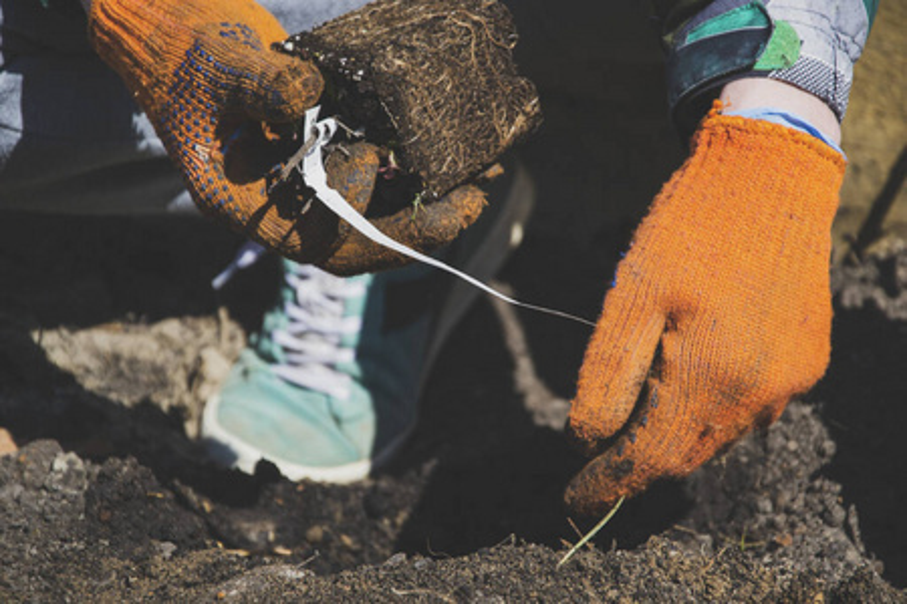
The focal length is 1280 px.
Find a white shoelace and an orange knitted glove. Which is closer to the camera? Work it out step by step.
White shoelace: at (311, 325), depth ~ 67.8 cm
Orange knitted glove: at (708, 309), depth ~ 49.4 cm
Comparison: 49.4 < 67.8
Closer: orange knitted glove
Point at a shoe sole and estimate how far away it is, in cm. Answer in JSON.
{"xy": [440, 333], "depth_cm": 74.5}
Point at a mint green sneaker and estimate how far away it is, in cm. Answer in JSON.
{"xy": [351, 359], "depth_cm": 68.9}
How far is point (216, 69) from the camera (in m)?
0.487
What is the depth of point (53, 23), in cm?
58.5
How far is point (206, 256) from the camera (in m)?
0.770
